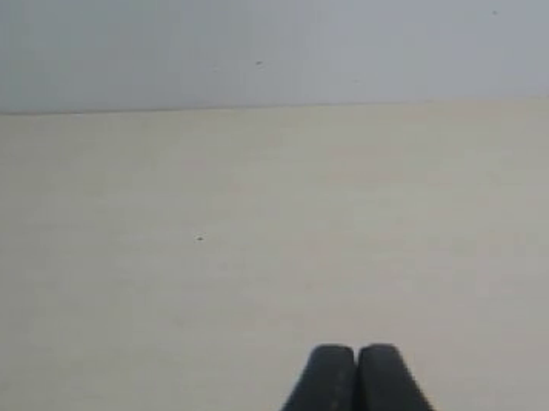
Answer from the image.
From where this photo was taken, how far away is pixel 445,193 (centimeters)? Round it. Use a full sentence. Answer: The estimated depth of pixel 445,193 from the camera is 52 cm.
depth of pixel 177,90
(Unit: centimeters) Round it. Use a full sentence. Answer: Pixel 177,90 is at a depth of 67 cm.
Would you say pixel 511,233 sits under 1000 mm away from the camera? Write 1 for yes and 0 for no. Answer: 1
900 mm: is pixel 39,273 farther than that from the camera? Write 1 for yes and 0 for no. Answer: 0
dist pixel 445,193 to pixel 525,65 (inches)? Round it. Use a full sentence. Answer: The distance separating pixel 445,193 and pixel 525,65 is roughly 7 in.
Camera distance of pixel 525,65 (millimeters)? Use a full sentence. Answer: The distance from the camera to pixel 525,65 is 624 mm.
